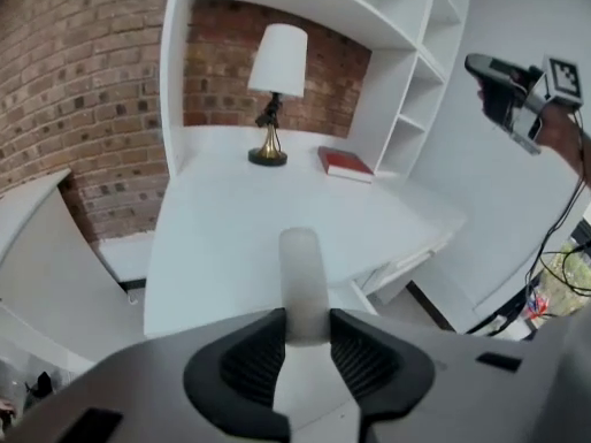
**Question:** Judging by the image, how wide do you think the small white cylinder at (301, 274) is in cm?
**Answer:** 3.3 cm

**Question:** How big is the small white cylinder at (301, 274) along its longest side in cm?
**Answer:** 8.4 cm

**Question:** Can you tell how far the small white cylinder at (301, 274) is from the camera in cm?
**Answer:** 11.8 cm

